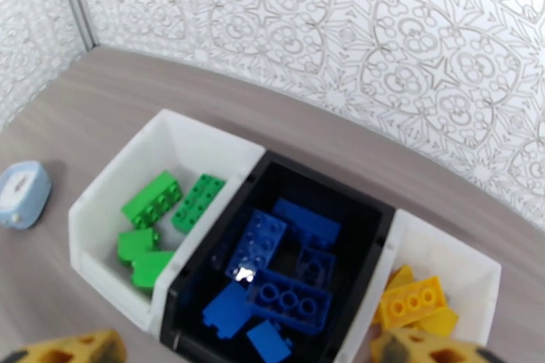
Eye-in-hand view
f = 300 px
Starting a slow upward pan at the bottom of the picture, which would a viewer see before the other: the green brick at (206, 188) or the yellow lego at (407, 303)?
the yellow lego
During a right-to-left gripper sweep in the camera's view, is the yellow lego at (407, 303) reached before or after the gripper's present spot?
before
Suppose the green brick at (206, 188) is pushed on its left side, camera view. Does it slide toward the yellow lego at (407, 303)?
yes
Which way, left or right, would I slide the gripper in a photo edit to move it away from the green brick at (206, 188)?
right
